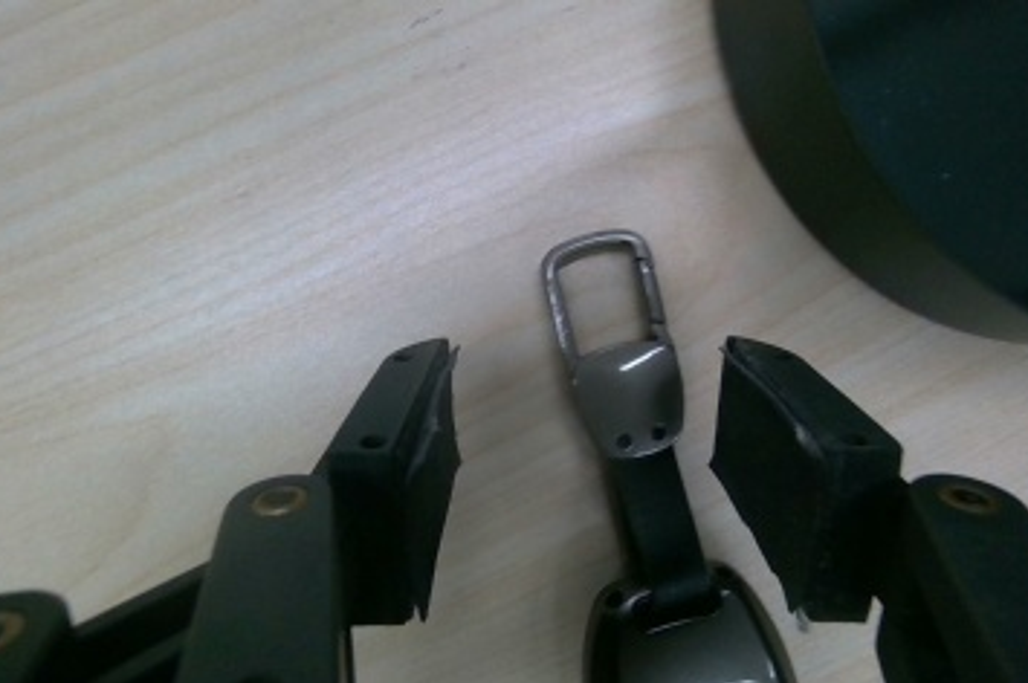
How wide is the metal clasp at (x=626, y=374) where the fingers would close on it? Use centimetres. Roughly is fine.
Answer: The metal clasp at (x=626, y=374): about 2 cm.
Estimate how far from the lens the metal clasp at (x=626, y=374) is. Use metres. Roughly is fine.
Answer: Depth: 0.12 m.
